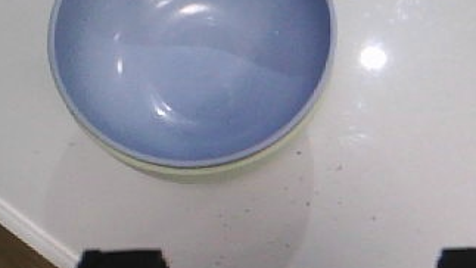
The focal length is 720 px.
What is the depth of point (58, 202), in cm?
37.7
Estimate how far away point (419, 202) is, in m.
0.38
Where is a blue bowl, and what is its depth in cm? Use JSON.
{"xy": [190, 33], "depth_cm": 39.6}
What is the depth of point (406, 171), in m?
0.39
